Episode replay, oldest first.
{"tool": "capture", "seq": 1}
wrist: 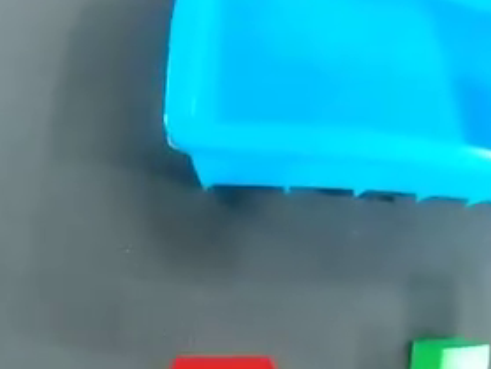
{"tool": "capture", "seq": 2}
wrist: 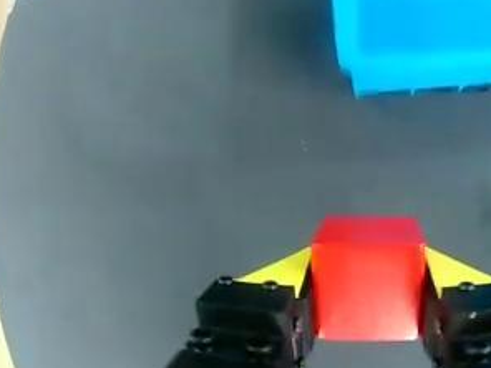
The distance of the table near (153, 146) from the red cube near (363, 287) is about 209 mm.
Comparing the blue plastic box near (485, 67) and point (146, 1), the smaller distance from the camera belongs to the blue plastic box near (485, 67).
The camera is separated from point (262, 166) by 238 mm.
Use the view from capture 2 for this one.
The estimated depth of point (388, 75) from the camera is 170 mm.
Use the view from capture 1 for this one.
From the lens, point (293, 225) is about 169 mm away.
